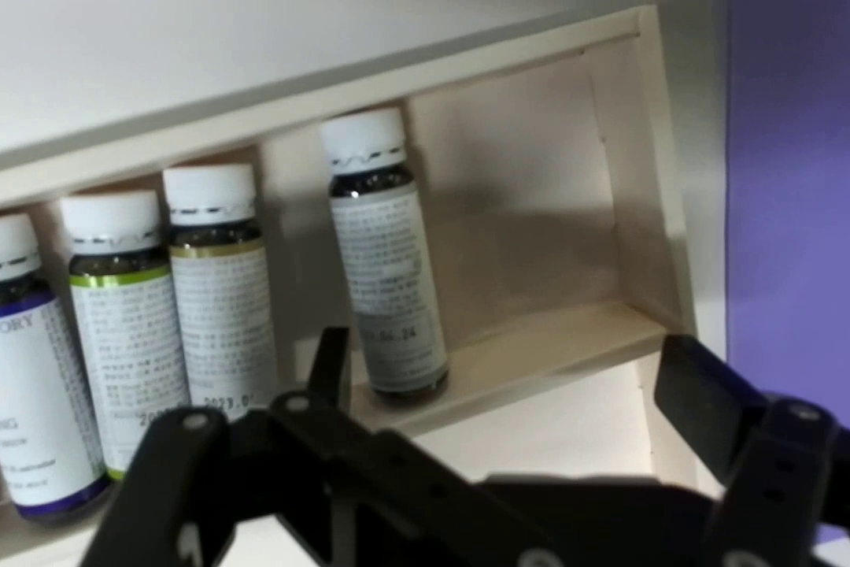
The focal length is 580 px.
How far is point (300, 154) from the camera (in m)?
0.163
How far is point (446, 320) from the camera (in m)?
0.187
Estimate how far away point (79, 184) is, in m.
0.148
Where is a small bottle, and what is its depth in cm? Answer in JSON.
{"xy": [374, 191], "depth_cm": 15.0}
